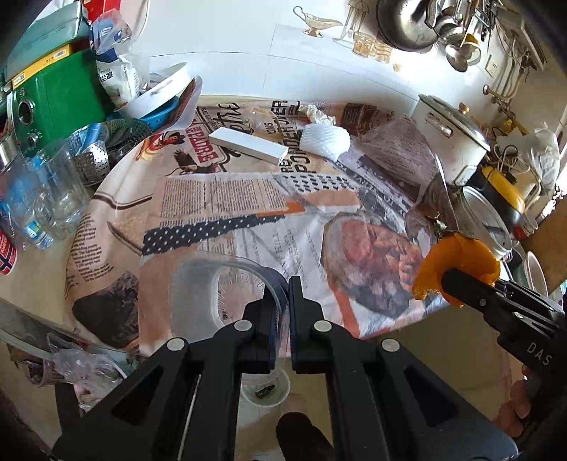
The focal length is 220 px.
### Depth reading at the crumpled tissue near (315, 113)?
About 497 mm

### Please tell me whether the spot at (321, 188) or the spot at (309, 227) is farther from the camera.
The spot at (321, 188)

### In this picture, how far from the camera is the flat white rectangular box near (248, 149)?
About 373 mm

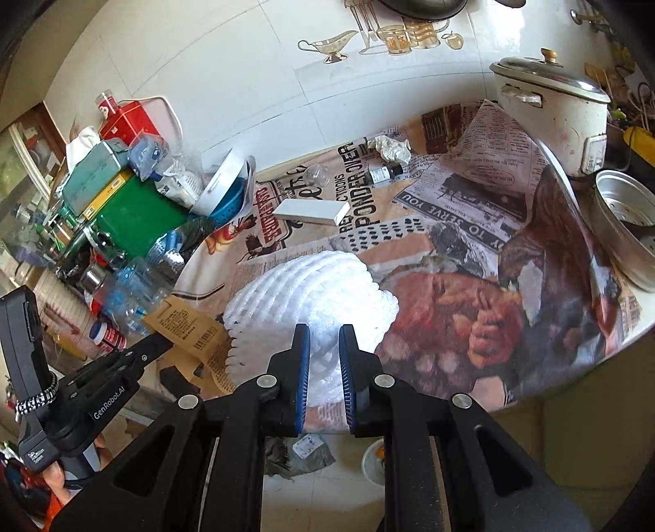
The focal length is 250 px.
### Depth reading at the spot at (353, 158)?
About 551 mm

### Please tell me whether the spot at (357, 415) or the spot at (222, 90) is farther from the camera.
The spot at (222, 90)

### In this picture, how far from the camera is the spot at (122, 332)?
About 429 mm

